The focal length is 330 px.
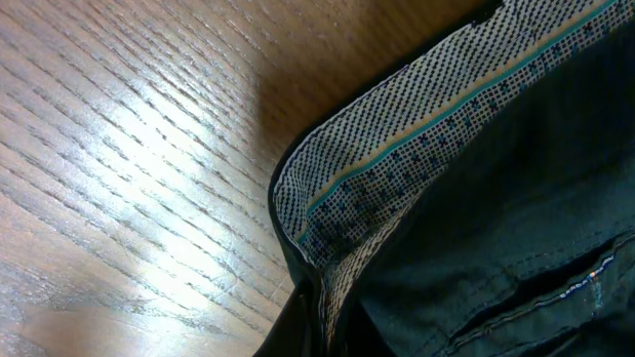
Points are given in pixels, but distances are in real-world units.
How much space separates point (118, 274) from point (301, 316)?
84 millimetres

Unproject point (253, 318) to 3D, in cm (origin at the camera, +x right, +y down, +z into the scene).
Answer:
(-2.6, 5.7, 13.6)

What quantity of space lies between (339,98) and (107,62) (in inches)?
2.65

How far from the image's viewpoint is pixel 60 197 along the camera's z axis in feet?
0.352

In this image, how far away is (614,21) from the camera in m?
0.103

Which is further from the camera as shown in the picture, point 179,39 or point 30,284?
point 30,284

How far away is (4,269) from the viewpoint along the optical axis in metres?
0.115

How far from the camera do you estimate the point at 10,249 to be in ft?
0.368

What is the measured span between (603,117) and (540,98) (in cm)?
2.7

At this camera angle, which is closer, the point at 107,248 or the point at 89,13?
the point at 89,13

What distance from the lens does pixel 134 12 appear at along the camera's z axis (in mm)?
90

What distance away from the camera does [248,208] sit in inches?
4.59

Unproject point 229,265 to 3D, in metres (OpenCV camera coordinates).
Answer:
(-0.033, 0.032, 0.125)

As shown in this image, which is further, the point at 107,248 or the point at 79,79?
the point at 107,248

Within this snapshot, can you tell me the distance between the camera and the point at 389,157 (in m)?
0.108

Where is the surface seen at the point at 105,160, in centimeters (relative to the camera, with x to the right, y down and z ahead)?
(-6.6, -0.6, 10.5)

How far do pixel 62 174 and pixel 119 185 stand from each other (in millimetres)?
17

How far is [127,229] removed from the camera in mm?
114

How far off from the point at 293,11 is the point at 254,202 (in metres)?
0.061

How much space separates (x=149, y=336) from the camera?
13.3cm

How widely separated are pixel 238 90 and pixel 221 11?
2.2 centimetres
